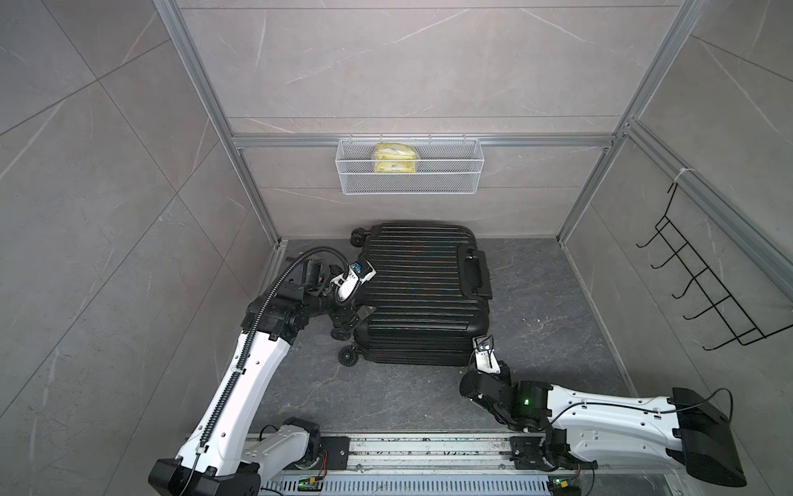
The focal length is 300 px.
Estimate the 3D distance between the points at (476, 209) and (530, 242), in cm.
27.1
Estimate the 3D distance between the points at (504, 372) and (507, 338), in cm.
25.7
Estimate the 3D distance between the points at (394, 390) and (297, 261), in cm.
54.9
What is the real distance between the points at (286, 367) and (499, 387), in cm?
61.8
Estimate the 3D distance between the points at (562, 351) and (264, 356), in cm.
86.0
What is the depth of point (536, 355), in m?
0.920
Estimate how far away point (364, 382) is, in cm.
86.9
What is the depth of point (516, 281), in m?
1.102
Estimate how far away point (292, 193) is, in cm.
111.6
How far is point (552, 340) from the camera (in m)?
0.953
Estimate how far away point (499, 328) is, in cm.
97.9
